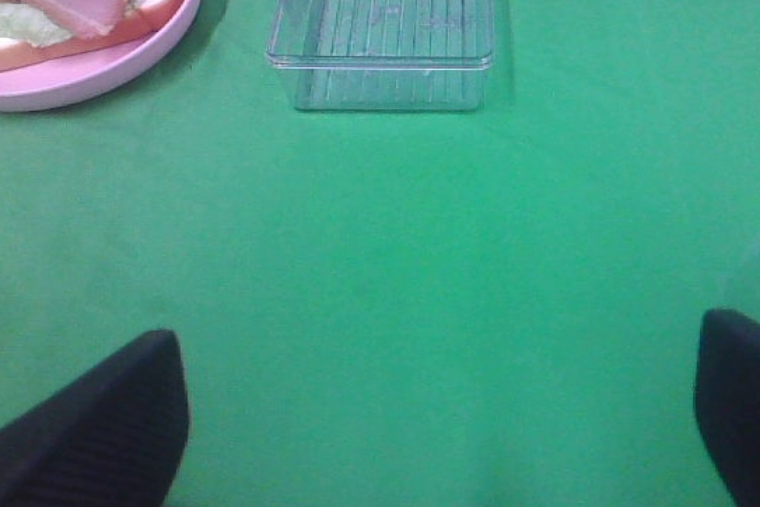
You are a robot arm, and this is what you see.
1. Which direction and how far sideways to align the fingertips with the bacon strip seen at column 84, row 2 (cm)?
21.9 cm to the left.
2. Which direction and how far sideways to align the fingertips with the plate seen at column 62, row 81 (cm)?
21.5 cm to the left.
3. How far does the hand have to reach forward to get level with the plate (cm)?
The plate is 32.2 cm ahead.
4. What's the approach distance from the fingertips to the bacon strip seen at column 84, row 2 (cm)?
About 37.9 cm.
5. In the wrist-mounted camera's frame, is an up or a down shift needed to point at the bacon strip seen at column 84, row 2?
I'd say up.
